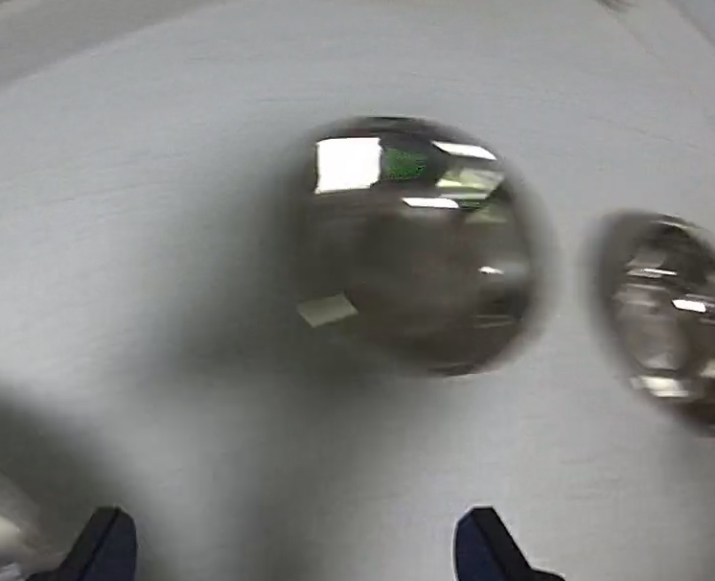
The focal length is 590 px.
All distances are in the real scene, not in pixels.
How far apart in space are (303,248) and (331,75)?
0.135 metres

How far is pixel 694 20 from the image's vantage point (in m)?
0.470

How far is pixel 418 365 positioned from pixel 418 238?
2.96 inches

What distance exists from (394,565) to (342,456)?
0.191 ft

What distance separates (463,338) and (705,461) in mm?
196

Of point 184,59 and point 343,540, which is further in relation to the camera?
point 184,59

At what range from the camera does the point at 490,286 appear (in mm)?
336

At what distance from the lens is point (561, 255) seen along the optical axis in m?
0.363

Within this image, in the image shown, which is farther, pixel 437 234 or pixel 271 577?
pixel 437 234

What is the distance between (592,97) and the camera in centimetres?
44.7

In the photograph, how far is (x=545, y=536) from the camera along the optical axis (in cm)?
28.4

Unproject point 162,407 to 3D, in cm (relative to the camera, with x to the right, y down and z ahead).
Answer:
(-9.0, 5.3, 25.9)

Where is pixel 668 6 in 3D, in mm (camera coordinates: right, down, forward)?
(313, -288, 484)

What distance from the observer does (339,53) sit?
0.384m

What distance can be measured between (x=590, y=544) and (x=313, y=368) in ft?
0.599

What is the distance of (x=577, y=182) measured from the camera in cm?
39.6

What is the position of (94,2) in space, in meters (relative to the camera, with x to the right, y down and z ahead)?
(-0.155, -0.184, 0.311)

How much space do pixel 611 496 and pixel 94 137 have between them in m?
0.359

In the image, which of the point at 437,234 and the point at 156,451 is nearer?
the point at 156,451

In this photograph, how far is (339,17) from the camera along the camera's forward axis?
15.77 inches

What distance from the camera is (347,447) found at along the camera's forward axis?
0.907 feet
